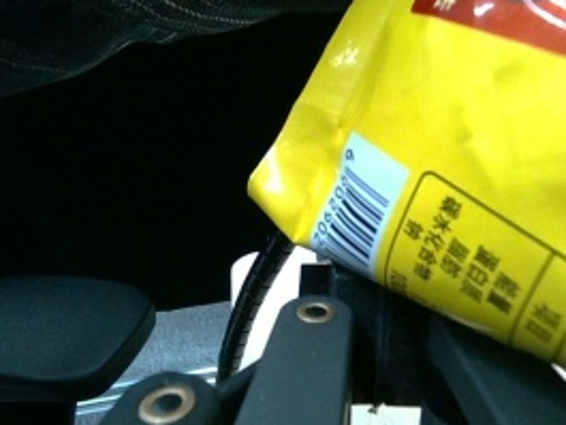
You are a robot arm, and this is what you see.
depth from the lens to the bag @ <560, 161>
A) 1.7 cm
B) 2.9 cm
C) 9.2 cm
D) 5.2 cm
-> D) 5.2 cm
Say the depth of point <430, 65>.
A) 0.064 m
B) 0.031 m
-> A) 0.064 m
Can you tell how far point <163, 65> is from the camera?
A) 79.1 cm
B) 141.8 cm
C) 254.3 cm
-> A) 79.1 cm
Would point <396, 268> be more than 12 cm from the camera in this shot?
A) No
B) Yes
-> A) No
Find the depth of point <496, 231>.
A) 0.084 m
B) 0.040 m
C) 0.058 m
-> C) 0.058 m
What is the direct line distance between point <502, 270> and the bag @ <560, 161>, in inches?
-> 0.6 in
